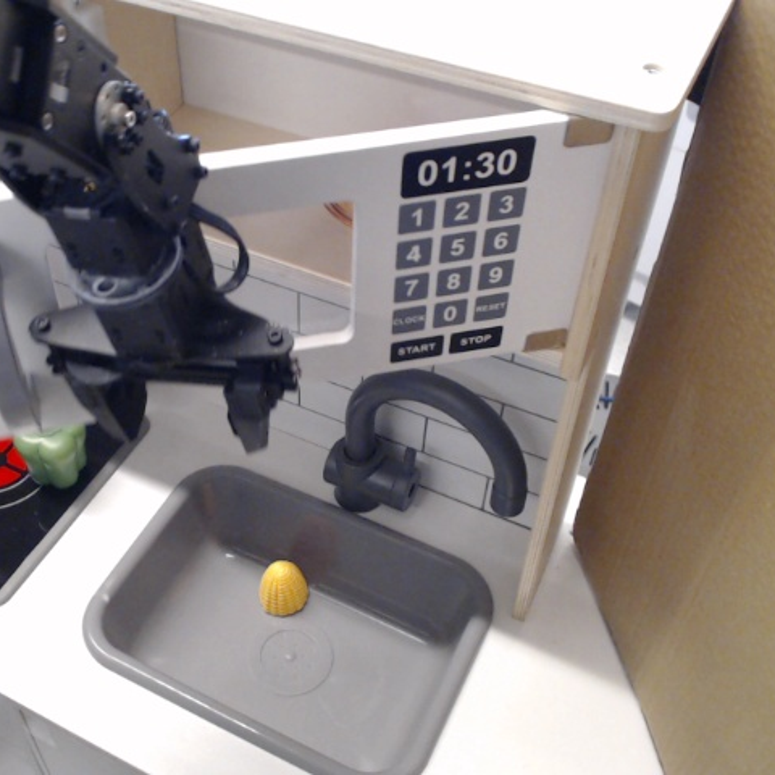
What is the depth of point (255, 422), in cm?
37.7
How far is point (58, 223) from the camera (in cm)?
30.2
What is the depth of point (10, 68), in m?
0.234
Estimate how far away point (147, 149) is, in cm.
28.4
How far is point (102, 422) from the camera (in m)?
0.404
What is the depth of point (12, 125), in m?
0.232
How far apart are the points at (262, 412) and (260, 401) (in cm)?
0.7
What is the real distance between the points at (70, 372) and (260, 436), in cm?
7.8
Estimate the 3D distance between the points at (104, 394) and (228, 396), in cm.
5.4
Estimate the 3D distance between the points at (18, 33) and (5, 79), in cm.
1.5
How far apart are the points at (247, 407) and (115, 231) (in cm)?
9.7
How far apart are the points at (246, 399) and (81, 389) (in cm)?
6.8
